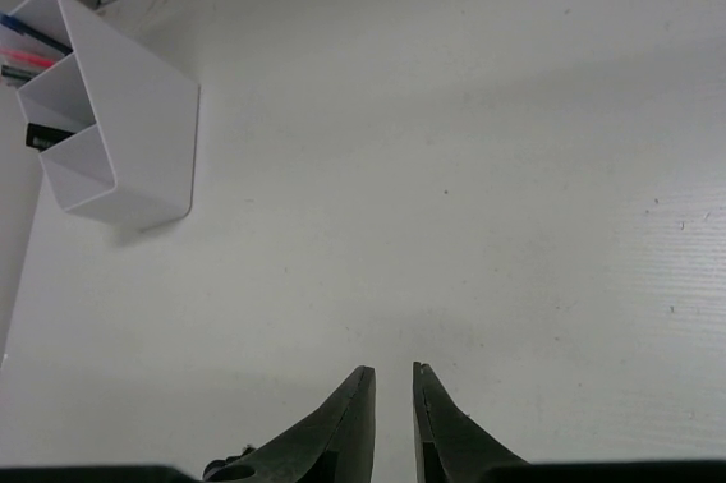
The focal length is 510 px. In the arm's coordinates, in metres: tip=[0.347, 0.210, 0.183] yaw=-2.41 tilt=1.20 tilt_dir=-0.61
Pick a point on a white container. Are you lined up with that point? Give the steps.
White container: at (123, 171)
Where the gripper would land if it went straight down: (545, 406)
Offset right in the picture ≈ -0.302 m
Offset up in the picture ≈ 0.196 m
Picture right, in the arm's axes = (cos(yaw), sin(yaw)) = (cos(-2.41), sin(-2.41)) = (-0.744, -0.668)
Picture up, in the arm's axes = (-sin(yaw), cos(yaw)) = (0.668, -0.744)
Move = offset right * picture right + offset up * picture up = -0.302 * (-0.744, -0.668) + 0.196 * (0.668, -0.744) = (0.356, 0.056) m
New position = tip + move = (0.347, 0.210) + (0.356, 0.056) = (0.703, 0.266) m
Distance to move = sqrt(0.356^2 + 0.056^2) = 0.360 m
Lined up (within 0.02 m)? 0.360 >= 0.02, so no
